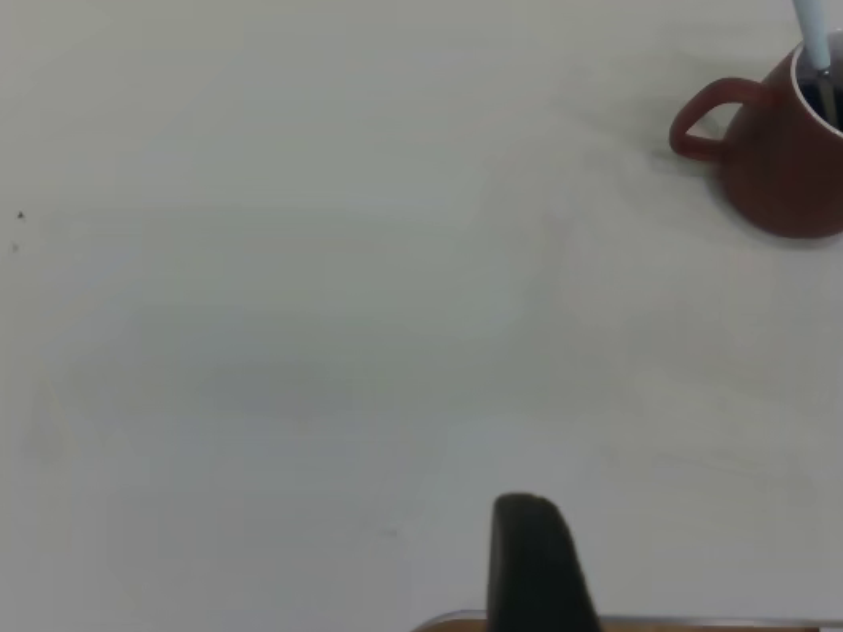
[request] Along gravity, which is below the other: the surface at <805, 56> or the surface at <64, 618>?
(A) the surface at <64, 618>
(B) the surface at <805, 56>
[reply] (A) the surface at <64, 618>
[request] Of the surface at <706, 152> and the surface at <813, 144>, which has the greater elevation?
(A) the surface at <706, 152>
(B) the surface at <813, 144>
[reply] (B) the surface at <813, 144>
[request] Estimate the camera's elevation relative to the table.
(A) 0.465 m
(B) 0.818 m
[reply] (A) 0.465 m
